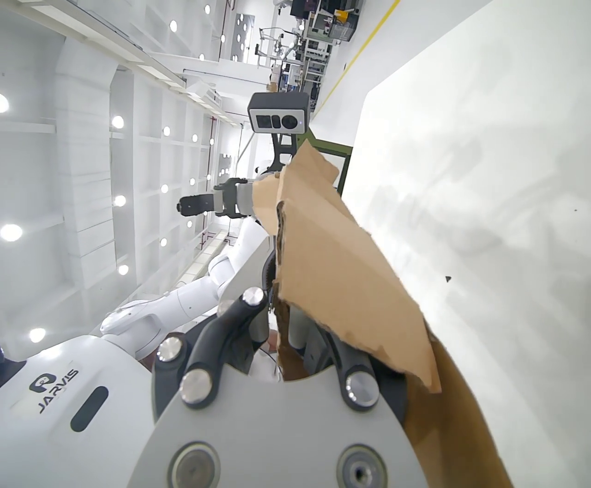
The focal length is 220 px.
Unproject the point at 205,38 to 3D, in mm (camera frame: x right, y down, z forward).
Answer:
(-2021, -4428, 4828)

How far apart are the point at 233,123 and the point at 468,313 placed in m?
6.719

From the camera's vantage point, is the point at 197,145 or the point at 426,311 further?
the point at 197,145

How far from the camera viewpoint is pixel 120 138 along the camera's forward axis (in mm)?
3900

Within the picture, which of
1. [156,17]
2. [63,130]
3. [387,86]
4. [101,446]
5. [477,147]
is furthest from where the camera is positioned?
[156,17]

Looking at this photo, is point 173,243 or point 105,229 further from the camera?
point 173,243

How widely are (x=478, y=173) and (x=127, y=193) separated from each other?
5.239 meters

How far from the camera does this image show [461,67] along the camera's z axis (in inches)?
10.21

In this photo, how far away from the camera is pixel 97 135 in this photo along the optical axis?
11.567 feet

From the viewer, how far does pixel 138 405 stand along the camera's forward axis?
0.329m

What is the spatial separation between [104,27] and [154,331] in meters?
4.414

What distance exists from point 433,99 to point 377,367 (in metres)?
0.385

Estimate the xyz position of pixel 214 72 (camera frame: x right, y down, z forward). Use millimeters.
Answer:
(-1471, -2980, 4044)

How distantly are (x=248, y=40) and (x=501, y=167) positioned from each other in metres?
6.810

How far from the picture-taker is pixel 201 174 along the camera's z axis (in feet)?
20.438

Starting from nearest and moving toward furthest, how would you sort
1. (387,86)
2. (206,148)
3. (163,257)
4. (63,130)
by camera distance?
1. (387,86)
2. (63,130)
3. (163,257)
4. (206,148)

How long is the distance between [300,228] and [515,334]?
21.7 cm

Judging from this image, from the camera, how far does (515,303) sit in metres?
0.169

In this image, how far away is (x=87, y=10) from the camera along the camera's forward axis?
8.590 feet

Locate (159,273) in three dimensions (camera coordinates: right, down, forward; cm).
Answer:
(-320.1, 105.0, 516.6)

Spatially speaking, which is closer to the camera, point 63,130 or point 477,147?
point 477,147

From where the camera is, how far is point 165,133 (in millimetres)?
4758

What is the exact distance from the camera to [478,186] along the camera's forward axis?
0.224 meters
